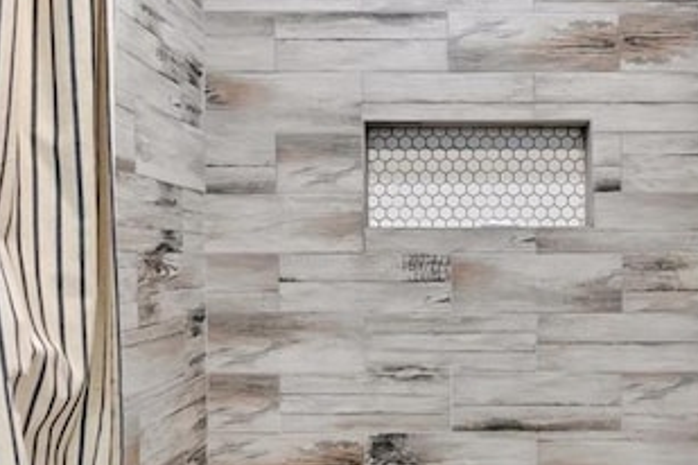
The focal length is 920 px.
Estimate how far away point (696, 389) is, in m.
2.659
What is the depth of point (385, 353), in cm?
265.1
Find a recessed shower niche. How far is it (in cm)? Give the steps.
Pixel: (477, 177)
Endpoints: (369, 177), (588, 177)
Size in the image = 588 − 369 = 219 px
Physical size ≈ 64.4 cm
Distance = focal length × physical size ÷ size in the image = 920 × 64.4 ÷ 219 = 270.5 cm
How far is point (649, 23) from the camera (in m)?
2.636
